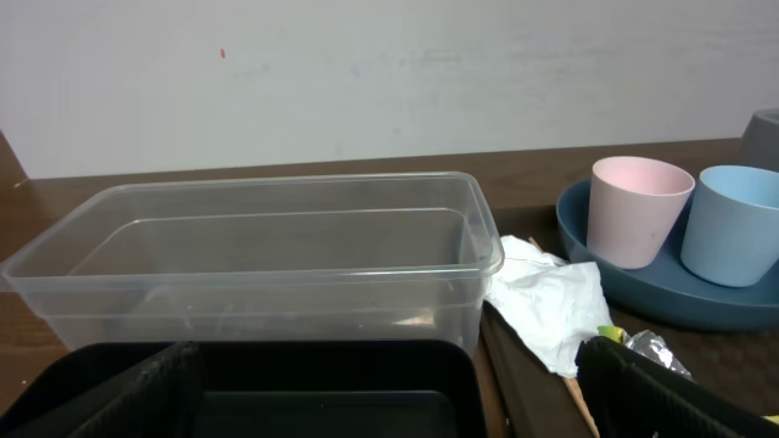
What distance is the plate seen at <661, 291> from the robot's fingertips?
268 mm

